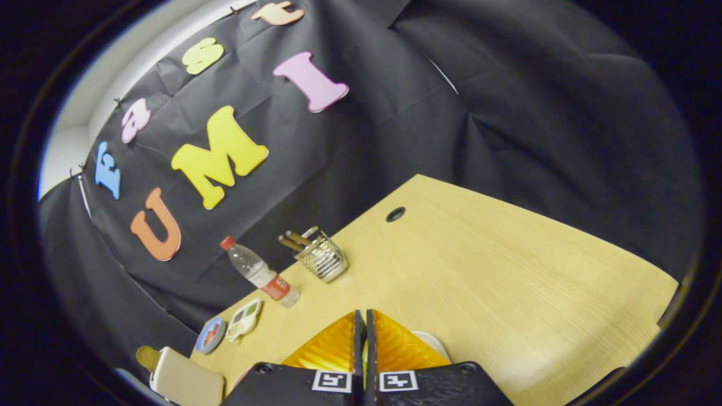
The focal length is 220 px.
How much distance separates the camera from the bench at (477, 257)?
Maybe 28.3 centimetres.
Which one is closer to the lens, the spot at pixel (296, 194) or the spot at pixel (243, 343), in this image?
It looks like the spot at pixel (243, 343) is nearer.
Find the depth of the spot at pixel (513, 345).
About 13.2 centimetres from the camera.
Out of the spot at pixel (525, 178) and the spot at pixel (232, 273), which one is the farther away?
That would be the spot at pixel (232, 273).
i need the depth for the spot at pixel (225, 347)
Looks like 42.5 centimetres.
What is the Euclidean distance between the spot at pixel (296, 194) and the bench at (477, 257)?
Estimated: 66.5 centimetres.
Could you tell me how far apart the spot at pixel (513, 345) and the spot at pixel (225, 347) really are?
Roughly 71.2 centimetres in a straight line.
